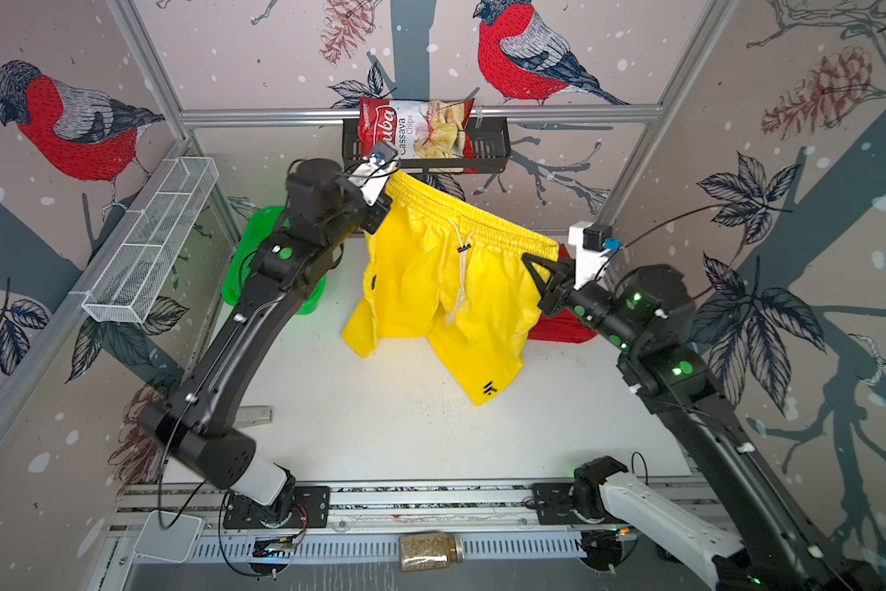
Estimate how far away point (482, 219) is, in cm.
62.3
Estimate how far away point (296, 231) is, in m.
0.505
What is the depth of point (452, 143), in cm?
89.1
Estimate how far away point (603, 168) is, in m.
1.089
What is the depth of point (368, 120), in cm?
89.0
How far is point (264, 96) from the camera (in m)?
0.919
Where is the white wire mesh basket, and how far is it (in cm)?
(185, 183), 92.9 cm
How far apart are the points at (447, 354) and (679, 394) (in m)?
0.563
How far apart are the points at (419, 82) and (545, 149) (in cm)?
40.2
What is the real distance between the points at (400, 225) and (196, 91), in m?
0.619
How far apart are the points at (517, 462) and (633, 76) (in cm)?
92.1
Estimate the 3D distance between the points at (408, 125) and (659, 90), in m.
0.621
